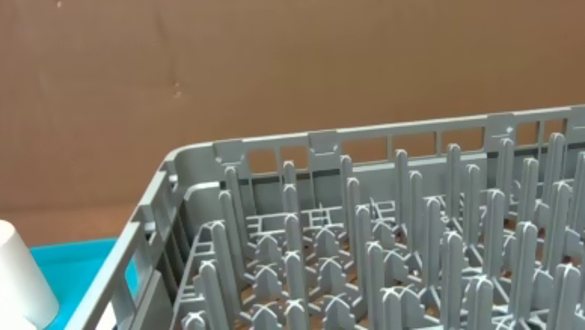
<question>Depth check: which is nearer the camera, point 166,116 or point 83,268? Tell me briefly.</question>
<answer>Of the two, point 166,116 and point 83,268, the one nearest the camera is point 83,268.</answer>
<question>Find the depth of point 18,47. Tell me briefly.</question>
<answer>In camera coordinates, point 18,47 has a depth of 58.9 cm.</answer>
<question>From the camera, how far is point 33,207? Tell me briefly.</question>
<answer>Along the camera's viewing axis, point 33,207 is 66.3 cm out.</answer>
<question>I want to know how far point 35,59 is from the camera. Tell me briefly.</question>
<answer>In this image, the depth of point 35,59 is roughly 59.3 cm.</answer>
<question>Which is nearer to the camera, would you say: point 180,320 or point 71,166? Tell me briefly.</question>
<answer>Between point 180,320 and point 71,166, the lens is nearest to point 180,320.</answer>
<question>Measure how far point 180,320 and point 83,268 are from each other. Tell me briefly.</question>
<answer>Between point 180,320 and point 83,268, the distance is 17.3 cm.</answer>
